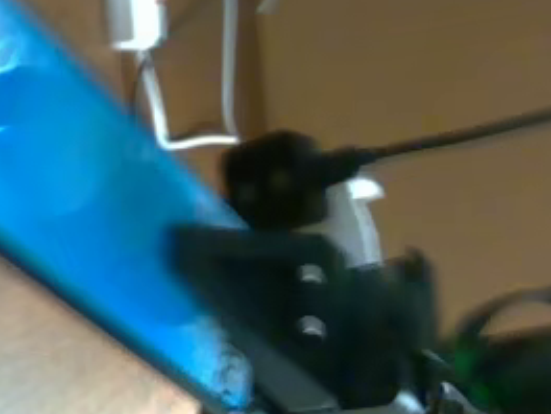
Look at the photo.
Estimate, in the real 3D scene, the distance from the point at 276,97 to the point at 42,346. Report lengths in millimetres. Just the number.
610
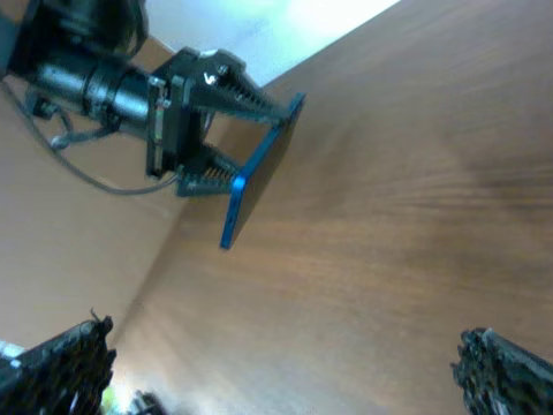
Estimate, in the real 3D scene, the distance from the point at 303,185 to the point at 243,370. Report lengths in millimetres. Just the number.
264
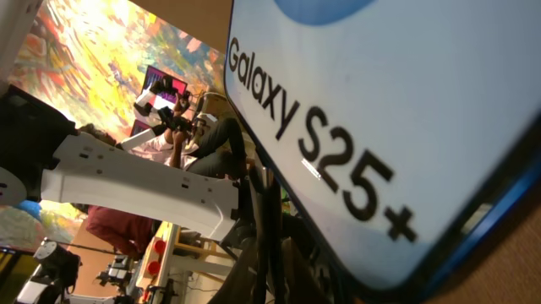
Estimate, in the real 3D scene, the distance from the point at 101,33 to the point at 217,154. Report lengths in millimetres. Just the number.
1414
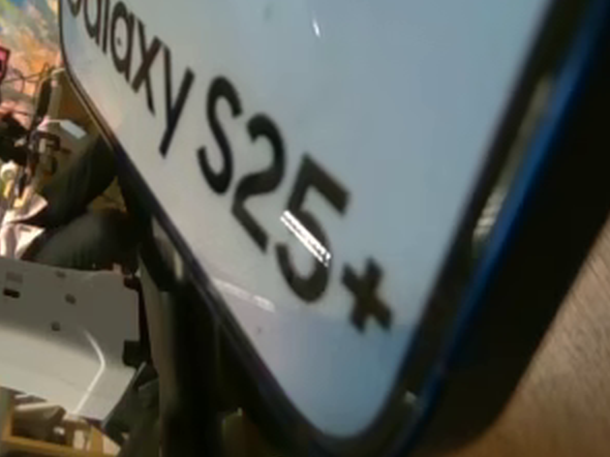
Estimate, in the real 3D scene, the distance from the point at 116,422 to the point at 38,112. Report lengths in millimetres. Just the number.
2121
